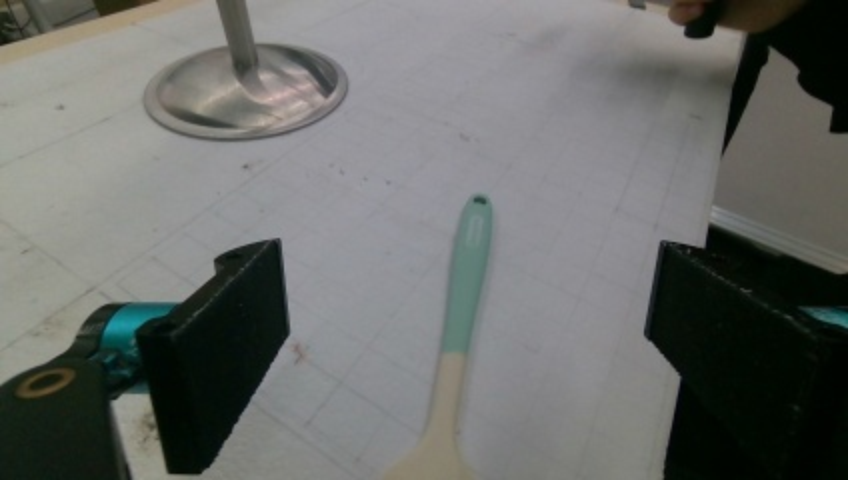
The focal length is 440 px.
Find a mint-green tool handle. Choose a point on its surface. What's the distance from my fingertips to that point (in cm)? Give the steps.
Where the fingertips would meet: pixel (461, 268), depth ≈ 11.4 cm
Mint-green tool handle: pixel (473, 241), depth ≈ 23.5 cm
Forward = object depth - fingertip depth = 23.5 - 11.4 = 12.1 cm
Right of the fingertips ≈ 1.7 cm
Down from the fingertips ≈ -0.7 cm
Total distance = √(forward² + right² + down²) = √(12.1² + 1.7² + (-0.7)²) = 12.2 cm
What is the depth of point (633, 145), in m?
0.316
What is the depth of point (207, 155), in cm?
27.5
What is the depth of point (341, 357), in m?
0.186
